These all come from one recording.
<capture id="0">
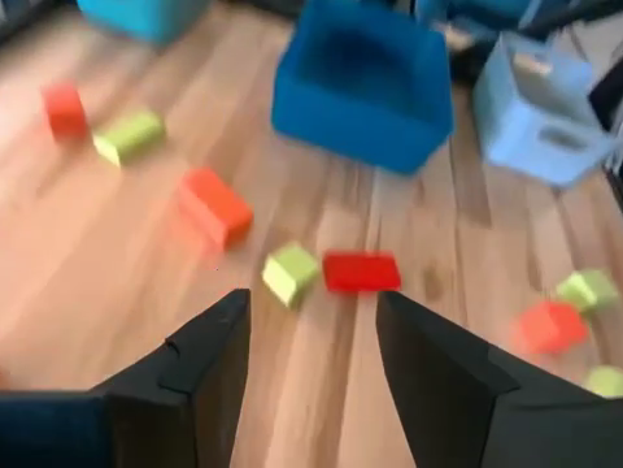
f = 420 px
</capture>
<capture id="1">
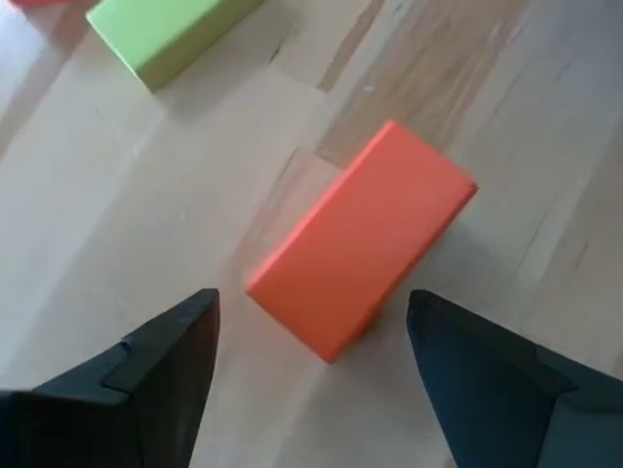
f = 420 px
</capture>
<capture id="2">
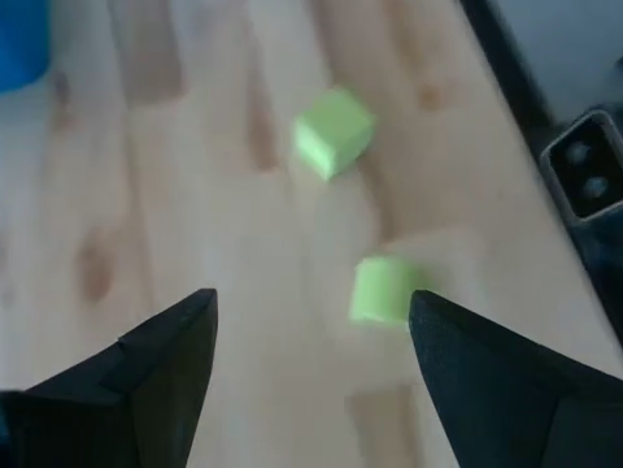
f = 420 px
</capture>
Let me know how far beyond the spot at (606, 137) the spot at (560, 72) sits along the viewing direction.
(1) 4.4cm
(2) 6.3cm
2
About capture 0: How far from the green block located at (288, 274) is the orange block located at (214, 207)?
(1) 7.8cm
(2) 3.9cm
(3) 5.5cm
1
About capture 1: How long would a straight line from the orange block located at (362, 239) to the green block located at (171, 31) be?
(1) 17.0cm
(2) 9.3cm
2
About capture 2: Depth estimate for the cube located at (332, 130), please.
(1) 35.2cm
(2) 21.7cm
2
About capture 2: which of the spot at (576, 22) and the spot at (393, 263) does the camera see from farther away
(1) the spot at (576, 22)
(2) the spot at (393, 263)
1
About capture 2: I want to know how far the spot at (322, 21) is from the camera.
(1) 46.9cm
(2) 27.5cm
2
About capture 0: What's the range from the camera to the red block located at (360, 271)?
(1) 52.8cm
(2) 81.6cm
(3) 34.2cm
3
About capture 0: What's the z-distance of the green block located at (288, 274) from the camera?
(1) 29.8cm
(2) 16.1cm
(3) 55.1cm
1
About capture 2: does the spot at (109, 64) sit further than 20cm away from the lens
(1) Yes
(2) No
1
